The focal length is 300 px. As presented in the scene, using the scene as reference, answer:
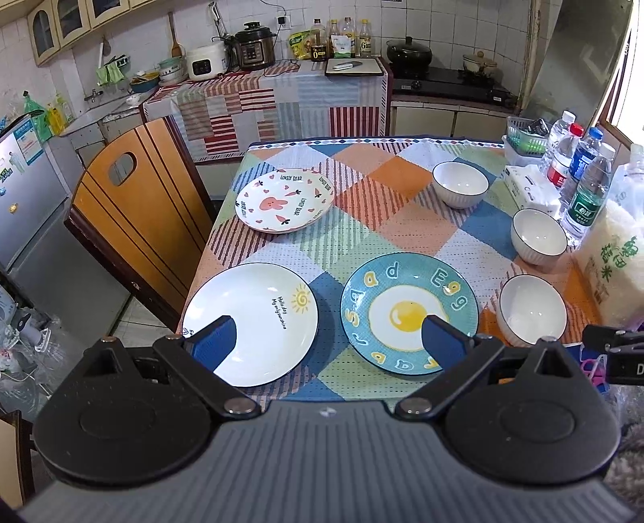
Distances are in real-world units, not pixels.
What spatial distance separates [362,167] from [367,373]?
48.3 cm

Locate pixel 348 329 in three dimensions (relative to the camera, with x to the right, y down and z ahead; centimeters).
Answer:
(3.0, 10.6, 38.8)

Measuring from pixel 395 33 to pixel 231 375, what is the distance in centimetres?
185.7

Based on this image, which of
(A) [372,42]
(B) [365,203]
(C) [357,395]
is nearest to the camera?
(C) [357,395]

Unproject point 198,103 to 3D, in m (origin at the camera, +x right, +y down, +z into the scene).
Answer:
(-0.679, -0.770, 1.365)

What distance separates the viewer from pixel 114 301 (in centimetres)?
128.6

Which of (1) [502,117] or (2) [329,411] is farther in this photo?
(1) [502,117]

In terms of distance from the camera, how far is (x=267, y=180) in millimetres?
644

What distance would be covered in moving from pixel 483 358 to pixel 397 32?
1901 millimetres

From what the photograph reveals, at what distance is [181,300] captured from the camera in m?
0.716

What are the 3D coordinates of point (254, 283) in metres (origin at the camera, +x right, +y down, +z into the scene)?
(-0.113, 0.055, 0.463)

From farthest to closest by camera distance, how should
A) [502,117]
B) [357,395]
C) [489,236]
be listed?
[502,117] → [489,236] → [357,395]

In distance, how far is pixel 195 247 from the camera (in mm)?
800

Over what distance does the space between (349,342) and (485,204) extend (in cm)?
42.1

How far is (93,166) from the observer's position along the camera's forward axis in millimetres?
465

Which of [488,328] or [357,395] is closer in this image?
[357,395]

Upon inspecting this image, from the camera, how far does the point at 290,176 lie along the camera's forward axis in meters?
0.648

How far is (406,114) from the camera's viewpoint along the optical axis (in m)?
1.400

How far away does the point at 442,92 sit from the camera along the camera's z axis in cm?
134.1

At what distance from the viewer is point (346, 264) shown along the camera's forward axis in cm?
50.0

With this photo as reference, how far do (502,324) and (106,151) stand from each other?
791 mm

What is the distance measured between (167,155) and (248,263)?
1.424 ft

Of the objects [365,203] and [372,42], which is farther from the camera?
[372,42]
